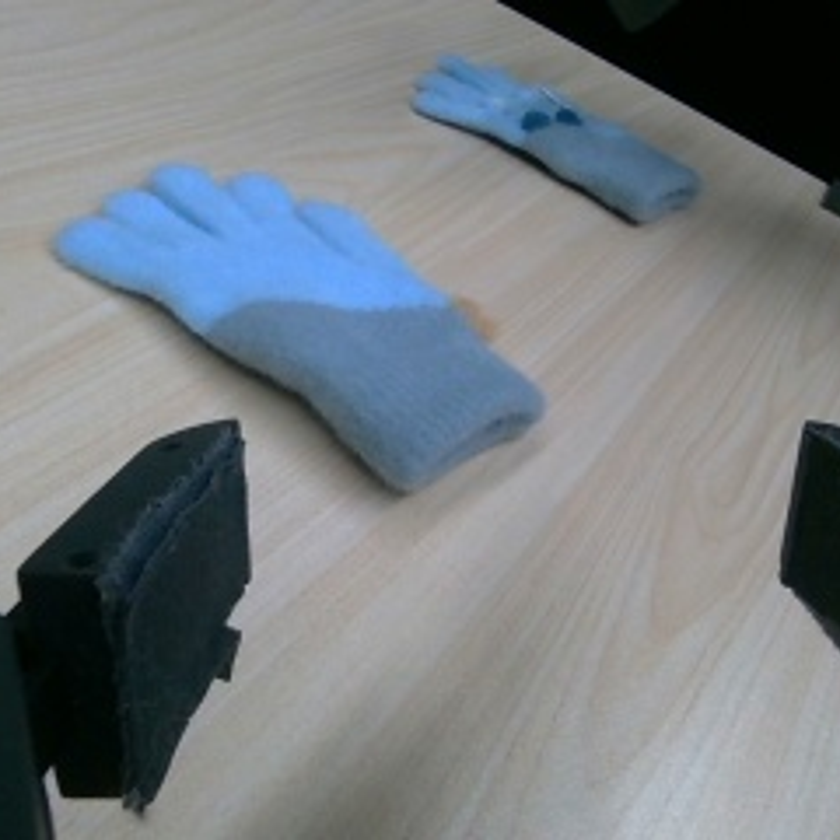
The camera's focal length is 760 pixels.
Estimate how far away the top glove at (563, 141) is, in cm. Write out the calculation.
Physical size ≈ 13.6 cm
Edge pixels: (427, 72), (689, 205)
Apparent size = √((689 - 427)² + (205 - 72)²) = 294 px
Distance from the camera = focal length · physical size / apparent size = 760 · 13.6 / 294 = 35.2 cm
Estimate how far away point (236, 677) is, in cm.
14.1
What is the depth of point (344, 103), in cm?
31.8
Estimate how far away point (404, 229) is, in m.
0.265
